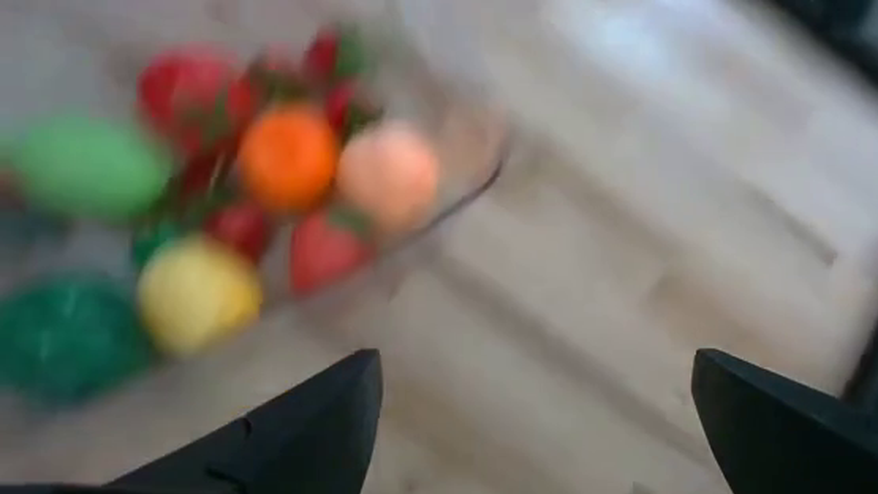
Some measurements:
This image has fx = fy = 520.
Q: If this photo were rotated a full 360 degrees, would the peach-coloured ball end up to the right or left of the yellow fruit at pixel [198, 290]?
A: right
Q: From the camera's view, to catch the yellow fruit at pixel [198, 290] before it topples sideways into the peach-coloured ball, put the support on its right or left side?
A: right
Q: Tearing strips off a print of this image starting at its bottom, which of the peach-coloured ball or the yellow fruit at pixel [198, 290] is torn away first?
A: the yellow fruit
